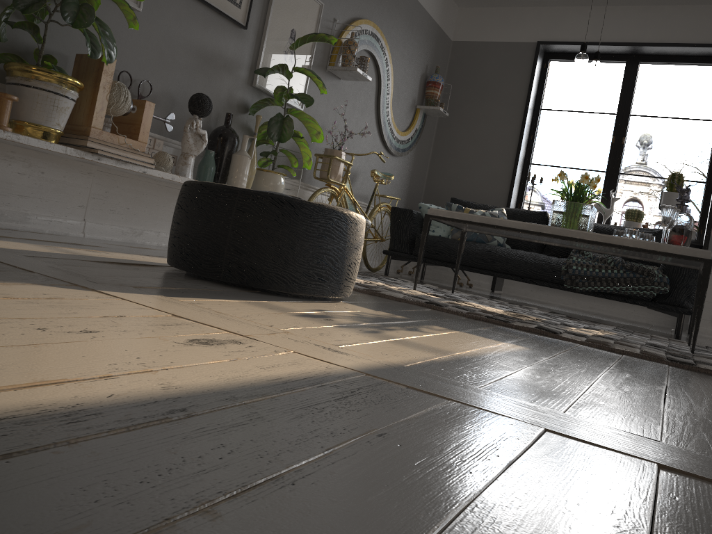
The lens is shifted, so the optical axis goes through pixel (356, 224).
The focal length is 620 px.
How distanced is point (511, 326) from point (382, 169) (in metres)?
3.39

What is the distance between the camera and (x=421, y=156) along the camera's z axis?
21.6 feet

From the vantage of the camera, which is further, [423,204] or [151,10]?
[423,204]

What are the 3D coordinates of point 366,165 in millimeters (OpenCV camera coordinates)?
(90, -535, 5504)

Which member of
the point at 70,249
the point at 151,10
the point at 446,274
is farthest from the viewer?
the point at 446,274

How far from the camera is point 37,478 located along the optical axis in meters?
0.48

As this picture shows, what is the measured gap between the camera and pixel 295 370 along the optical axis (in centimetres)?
102

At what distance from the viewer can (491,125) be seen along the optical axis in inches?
256

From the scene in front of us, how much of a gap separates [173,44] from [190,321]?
8.09 ft

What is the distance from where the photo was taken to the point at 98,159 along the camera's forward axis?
106 inches

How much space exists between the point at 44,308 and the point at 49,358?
0.36m

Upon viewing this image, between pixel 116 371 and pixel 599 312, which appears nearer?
pixel 116 371

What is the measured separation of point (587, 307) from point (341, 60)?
3.47 m

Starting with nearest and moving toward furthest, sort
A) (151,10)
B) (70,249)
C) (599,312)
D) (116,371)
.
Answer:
(116,371), (70,249), (151,10), (599,312)

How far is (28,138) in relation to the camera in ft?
7.86

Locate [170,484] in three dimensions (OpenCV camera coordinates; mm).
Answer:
(-155, 217, 514)

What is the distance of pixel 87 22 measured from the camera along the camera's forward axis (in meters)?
2.35

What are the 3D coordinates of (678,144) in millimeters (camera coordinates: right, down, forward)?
(17603, -4407, 33601)

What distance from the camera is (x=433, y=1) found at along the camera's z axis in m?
6.22

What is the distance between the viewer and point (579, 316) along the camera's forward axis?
469 centimetres

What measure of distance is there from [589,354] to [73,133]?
2.32 meters

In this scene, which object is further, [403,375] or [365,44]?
[365,44]

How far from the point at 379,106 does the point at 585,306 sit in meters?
2.85
